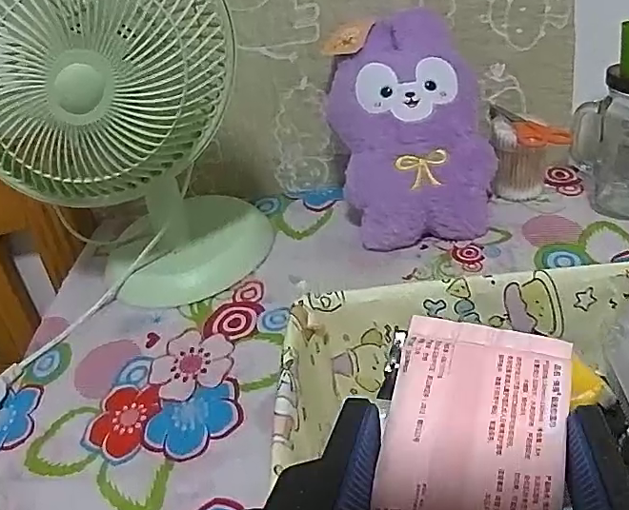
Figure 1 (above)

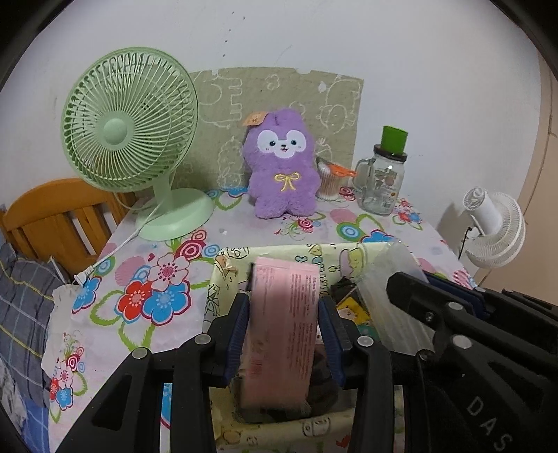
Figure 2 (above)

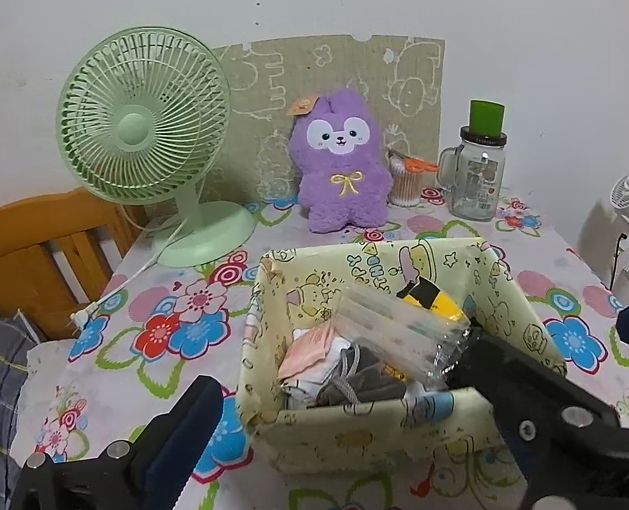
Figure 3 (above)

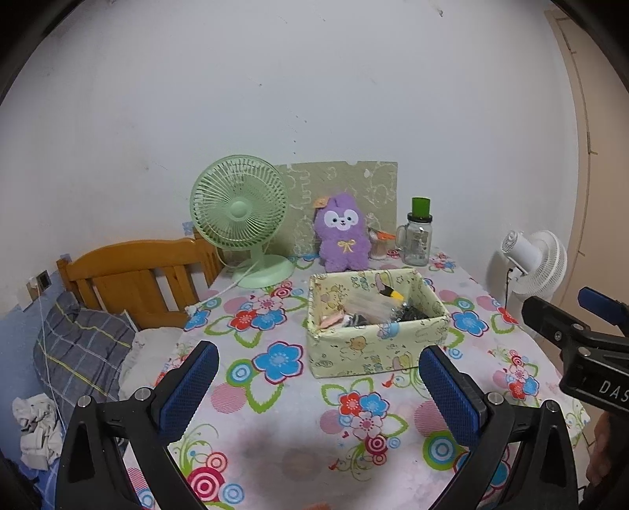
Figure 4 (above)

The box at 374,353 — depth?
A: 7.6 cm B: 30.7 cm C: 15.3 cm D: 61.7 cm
B
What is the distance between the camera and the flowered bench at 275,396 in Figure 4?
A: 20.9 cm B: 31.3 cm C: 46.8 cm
B
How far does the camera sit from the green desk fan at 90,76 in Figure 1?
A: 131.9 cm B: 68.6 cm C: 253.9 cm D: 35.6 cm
D
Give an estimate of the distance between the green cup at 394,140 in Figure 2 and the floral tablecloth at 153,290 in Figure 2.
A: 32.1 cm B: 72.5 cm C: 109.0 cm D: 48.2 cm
D
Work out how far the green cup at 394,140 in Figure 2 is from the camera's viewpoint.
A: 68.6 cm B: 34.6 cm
B
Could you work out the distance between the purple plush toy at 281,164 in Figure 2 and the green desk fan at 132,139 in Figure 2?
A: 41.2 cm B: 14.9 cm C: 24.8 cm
C
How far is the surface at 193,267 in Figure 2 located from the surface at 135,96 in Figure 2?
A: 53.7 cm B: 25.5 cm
B
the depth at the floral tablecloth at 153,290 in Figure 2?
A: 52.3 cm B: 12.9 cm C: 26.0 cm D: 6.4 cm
C
